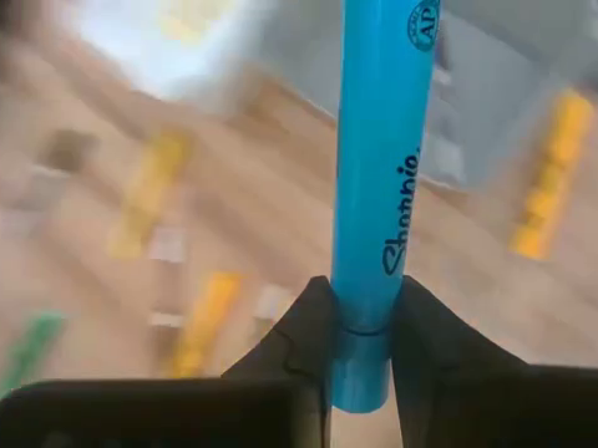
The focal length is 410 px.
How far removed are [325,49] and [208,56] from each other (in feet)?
0.325

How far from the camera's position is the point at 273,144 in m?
0.355

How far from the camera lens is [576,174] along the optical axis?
28.2 centimetres

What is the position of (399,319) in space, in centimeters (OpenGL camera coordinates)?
(2.1, -1.9, -8.1)

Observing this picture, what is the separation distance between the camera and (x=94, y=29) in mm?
351

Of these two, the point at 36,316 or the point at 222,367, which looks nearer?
the point at 222,367

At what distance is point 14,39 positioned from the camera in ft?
1.466

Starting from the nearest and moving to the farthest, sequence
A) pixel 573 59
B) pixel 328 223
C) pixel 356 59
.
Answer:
pixel 356 59 → pixel 573 59 → pixel 328 223

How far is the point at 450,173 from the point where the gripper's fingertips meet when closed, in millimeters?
232

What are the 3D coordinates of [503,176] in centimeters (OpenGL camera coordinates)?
(15.5, 3.6, -29.7)

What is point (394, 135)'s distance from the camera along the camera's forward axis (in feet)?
0.261

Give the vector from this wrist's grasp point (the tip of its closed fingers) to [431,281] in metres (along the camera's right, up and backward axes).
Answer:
(0.088, -0.026, -0.202)

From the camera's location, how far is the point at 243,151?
363mm

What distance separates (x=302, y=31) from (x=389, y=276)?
31.0cm

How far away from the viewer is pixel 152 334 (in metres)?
0.381

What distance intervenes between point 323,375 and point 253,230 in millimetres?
299

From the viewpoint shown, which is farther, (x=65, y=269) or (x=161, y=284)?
(x=65, y=269)

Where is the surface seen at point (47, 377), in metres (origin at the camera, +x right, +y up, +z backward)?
(-0.253, -0.155, -0.415)

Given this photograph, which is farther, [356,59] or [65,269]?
[65,269]

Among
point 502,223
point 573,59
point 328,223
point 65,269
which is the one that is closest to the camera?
point 573,59

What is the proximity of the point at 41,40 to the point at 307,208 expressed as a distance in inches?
13.56

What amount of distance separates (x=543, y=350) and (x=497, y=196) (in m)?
0.118

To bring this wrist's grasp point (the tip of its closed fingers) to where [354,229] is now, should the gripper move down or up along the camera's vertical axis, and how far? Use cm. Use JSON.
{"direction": "up", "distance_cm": 1.8}

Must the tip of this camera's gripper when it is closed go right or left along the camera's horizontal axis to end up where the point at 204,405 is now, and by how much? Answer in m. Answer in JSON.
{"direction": "left", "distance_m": 0.024}

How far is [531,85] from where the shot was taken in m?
0.290

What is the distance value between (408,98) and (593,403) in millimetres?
59

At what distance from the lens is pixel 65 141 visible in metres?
0.421
